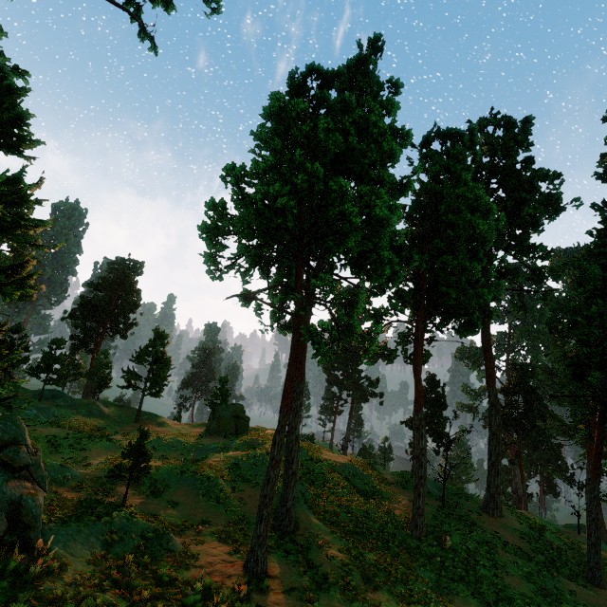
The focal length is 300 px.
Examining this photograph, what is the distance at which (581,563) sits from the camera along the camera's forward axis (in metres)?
21.2

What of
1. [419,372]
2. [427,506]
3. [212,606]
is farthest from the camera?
[427,506]

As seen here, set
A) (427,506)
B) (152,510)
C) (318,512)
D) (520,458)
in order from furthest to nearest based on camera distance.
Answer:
(520,458), (427,506), (318,512), (152,510)

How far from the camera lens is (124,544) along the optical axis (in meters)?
11.2

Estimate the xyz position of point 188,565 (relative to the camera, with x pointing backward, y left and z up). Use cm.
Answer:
(-1126, 427, -973)

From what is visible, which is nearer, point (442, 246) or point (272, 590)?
point (272, 590)

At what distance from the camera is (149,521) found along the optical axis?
41.8 feet

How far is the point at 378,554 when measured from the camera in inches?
619

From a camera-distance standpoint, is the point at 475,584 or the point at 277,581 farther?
the point at 475,584

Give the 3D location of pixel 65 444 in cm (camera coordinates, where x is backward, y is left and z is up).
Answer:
(-2450, 1918, -1137)

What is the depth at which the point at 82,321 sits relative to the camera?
48.7m

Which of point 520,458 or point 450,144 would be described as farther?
point 520,458

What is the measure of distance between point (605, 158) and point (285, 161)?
3430cm

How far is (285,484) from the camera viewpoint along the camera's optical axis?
52.8 ft

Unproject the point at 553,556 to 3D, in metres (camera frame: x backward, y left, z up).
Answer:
(-21.36, -17.59, -17.79)

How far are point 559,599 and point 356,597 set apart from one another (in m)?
13.3

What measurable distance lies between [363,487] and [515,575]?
986 centimetres

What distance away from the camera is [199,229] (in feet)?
39.6

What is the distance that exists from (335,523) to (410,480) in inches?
489

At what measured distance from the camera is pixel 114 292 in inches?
1982

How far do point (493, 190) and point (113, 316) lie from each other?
5666 cm

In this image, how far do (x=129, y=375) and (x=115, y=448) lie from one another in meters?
10.5

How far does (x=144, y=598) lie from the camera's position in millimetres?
8102
